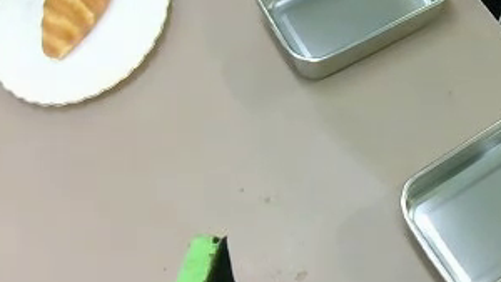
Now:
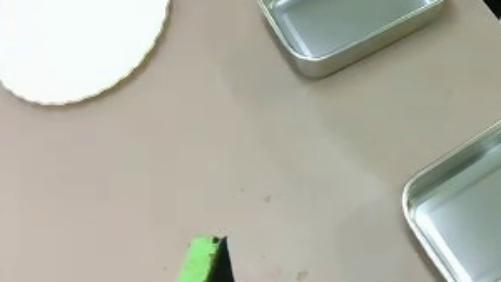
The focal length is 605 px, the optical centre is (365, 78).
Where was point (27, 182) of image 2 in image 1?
[27, 183]
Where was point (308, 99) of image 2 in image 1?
[307, 100]
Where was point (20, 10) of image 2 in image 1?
[20, 11]
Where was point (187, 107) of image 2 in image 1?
[187, 108]
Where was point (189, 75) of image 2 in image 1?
[189, 76]
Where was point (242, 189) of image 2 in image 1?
[242, 190]
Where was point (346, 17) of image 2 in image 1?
[345, 18]
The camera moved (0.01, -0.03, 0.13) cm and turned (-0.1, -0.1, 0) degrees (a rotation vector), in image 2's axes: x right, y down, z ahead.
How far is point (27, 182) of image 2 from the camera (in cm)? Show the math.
Same point in image 1: (27, 183)
Lens distortion: too large to triangulate
Estimated depth: about 54.5 cm
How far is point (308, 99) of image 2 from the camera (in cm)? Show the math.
Same point in image 1: (307, 100)
Lens distortion: small
Without the rotation = (307, 100) rotated by (0.1, 0.1, 0) degrees = (308, 99)
Disparity in x = 308 - 308 = 0 px, too small to triangulate
Estimated depth: about 59.7 cm
